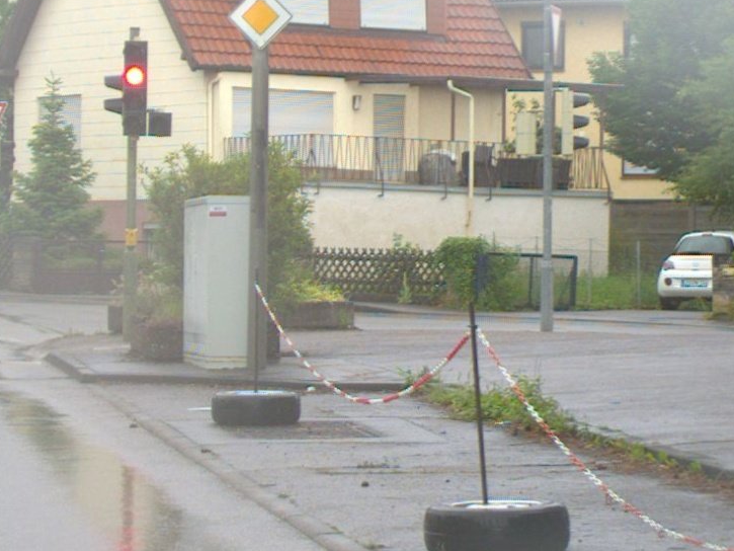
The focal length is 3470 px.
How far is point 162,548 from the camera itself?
1564cm

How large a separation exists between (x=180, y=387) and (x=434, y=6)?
138ft

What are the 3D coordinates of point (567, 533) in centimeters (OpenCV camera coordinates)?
(85, 108, 1470)

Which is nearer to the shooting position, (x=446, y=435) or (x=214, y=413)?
(x=446, y=435)

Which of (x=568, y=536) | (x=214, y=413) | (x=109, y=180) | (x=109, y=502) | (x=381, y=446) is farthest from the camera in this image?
(x=109, y=180)

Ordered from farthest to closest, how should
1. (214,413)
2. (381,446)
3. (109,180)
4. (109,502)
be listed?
(109,180), (214,413), (381,446), (109,502)

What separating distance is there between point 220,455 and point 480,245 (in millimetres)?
38792

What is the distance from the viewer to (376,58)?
225 ft

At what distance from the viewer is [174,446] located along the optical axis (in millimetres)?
21868

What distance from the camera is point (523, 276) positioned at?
59.7 metres

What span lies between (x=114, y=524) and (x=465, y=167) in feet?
174

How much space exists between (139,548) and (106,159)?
50922mm

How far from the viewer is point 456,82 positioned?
6996cm

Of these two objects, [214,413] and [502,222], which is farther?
[502,222]

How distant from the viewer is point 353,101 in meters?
68.2

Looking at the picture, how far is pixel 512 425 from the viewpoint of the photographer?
23400 millimetres

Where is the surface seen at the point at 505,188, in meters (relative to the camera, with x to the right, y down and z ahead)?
(2.65, -1.64, 66.56)

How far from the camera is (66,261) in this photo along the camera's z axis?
64.8 metres

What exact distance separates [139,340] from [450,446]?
1425cm

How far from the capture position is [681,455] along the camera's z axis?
20.0 metres

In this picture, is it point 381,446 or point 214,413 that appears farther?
point 214,413

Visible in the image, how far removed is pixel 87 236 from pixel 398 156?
6.97 meters

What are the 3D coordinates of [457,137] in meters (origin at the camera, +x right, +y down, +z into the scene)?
(1.81, -2.76, 69.95)
